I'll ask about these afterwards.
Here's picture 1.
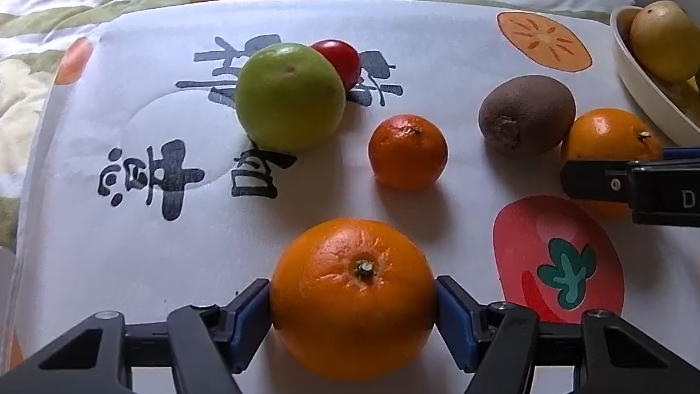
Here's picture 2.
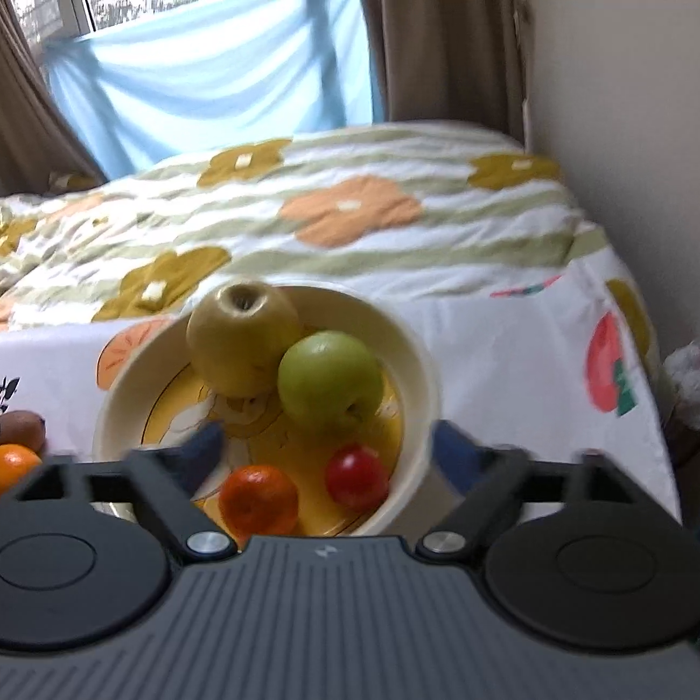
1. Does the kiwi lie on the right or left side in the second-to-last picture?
right
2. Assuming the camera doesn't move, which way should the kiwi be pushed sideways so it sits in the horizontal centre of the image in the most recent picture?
right
